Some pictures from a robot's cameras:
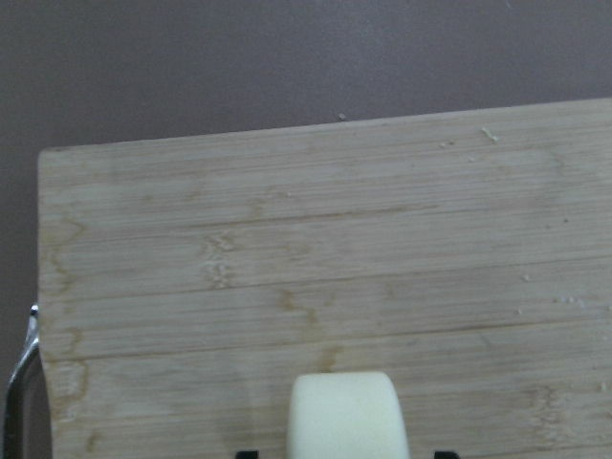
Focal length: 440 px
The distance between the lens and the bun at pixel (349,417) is 137 millimeters.
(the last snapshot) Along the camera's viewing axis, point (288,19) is 205 millimeters out.
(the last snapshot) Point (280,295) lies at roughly 171 millimeters from the camera.
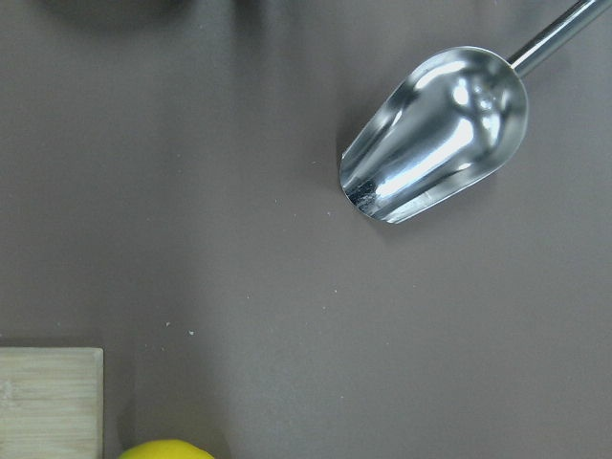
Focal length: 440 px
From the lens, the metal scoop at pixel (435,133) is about 339 millimeters away.
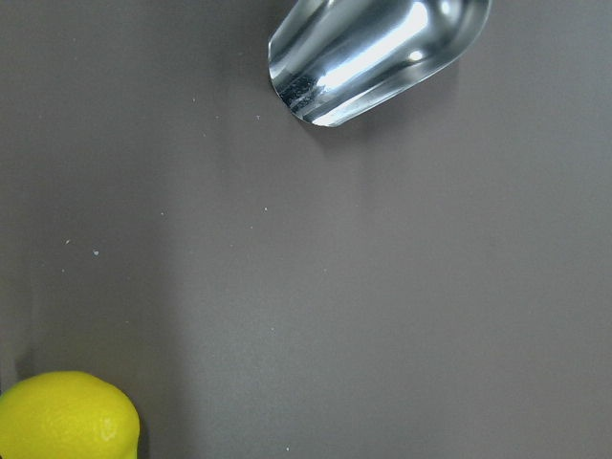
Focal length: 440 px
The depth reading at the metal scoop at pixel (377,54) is 285 millimeters.
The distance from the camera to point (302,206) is 315 millimeters.
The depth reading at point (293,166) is 311 millimeters.
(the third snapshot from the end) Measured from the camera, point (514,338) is 166 millimeters away.
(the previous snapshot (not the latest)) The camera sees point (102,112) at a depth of 338 millimeters.
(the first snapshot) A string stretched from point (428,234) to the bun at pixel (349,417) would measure 75 millimeters.
